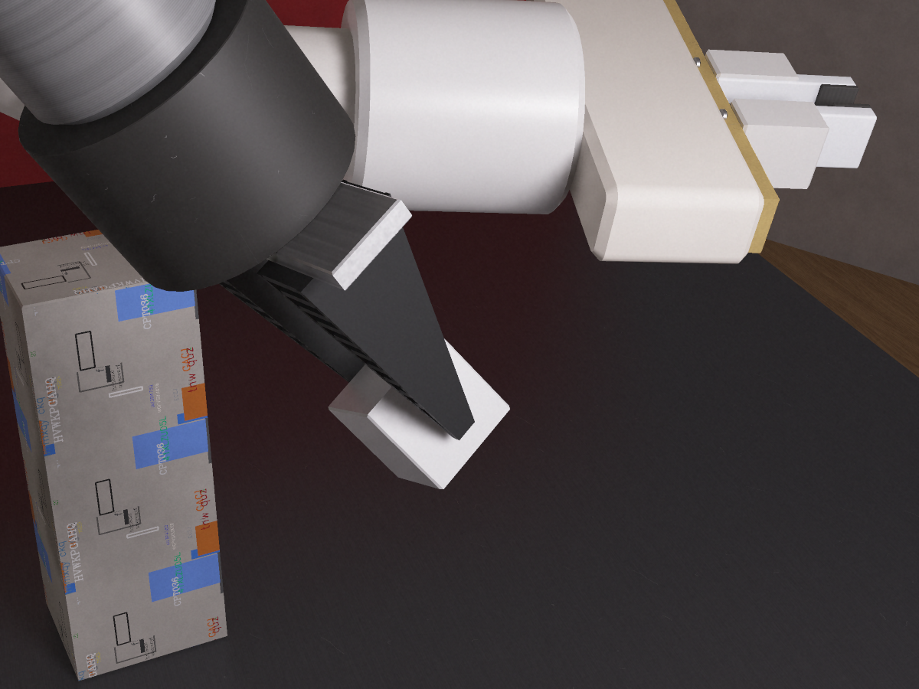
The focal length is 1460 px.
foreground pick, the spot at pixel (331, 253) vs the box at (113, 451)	spot at pixel (331, 253)
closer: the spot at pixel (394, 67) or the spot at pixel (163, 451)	spot at pixel (394, 67)
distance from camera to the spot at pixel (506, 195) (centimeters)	48.4
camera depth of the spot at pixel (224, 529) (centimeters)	79.0
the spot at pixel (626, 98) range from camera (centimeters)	48.9
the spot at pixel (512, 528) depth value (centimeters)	79.1
